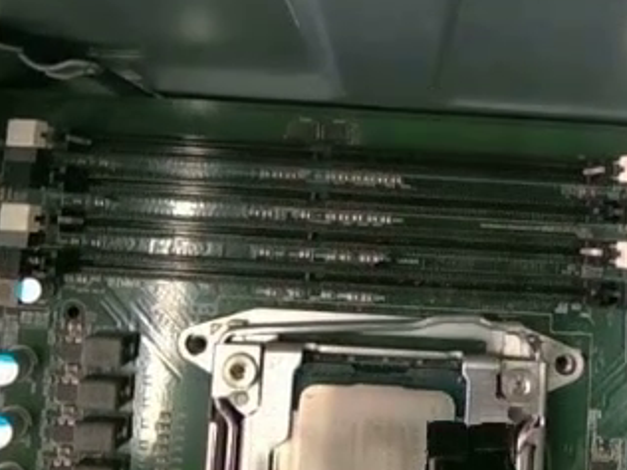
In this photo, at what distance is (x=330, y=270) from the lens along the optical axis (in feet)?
0.667

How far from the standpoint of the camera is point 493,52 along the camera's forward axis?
0.461 feet

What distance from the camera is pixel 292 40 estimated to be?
149mm

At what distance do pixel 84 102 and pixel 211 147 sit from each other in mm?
35

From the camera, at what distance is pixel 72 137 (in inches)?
8.06

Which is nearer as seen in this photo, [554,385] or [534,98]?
[534,98]

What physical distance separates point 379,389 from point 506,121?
73 millimetres

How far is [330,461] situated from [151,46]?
0.348 feet

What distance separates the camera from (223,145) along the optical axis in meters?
0.207

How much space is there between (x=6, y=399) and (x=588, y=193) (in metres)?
0.155

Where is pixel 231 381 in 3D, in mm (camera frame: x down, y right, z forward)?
(35, -19, 201)

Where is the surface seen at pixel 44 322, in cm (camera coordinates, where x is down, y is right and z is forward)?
(2.1, -6.7, 21.3)

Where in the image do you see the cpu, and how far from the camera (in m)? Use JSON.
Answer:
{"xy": [368, 445], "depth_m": 0.196}

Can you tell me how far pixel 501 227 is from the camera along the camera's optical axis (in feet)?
0.652

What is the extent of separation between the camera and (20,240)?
0.195 m

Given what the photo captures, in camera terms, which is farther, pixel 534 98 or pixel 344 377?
pixel 344 377

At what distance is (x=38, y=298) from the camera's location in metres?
0.211

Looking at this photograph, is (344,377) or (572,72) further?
(344,377)
